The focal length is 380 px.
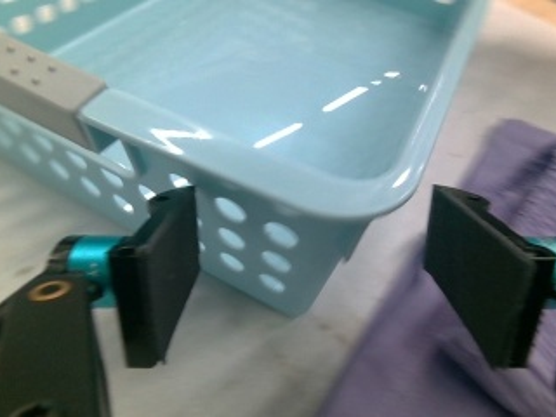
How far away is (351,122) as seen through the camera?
0.21m

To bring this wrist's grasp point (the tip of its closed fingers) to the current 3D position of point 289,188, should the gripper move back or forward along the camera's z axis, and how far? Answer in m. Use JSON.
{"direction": "back", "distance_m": 0.035}

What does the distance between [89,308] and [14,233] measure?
112 millimetres

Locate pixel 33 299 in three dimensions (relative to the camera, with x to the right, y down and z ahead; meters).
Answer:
(-0.042, 0.016, 0.064)

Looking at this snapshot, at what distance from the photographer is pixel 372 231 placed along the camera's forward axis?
171 millimetres

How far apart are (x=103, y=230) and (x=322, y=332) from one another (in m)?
0.10

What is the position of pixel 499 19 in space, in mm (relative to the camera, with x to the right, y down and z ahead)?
(197, -168, 332)

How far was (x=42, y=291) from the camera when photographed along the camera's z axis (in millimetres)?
68

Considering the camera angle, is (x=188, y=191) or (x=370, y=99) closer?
(x=188, y=191)

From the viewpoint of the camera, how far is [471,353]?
12.1 centimetres

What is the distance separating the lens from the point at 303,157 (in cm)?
19.3

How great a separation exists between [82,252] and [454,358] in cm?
11.9

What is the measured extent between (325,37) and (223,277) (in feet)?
0.65

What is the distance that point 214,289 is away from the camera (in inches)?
5.72

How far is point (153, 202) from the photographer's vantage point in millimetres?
89

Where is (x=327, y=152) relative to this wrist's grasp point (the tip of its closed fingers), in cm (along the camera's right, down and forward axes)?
(1.5, -3.1, 8.6)

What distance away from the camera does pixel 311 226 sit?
8.3 cm

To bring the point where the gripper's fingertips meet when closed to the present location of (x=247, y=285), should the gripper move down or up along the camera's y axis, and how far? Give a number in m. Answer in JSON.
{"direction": "down", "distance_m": 0.027}

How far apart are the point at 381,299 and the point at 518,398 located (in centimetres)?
5.8

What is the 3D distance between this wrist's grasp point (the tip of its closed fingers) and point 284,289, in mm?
24

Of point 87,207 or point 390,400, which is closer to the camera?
point 390,400

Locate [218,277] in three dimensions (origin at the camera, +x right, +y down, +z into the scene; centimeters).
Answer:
(-2.3, 2.7, 14.6)

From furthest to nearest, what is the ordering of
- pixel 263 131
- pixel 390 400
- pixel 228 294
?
pixel 263 131 → pixel 228 294 → pixel 390 400

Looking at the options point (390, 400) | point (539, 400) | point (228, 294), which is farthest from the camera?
point (228, 294)

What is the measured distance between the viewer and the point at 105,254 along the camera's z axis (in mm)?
76

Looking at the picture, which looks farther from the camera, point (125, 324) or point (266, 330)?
point (266, 330)

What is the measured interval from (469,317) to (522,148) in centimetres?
16.2
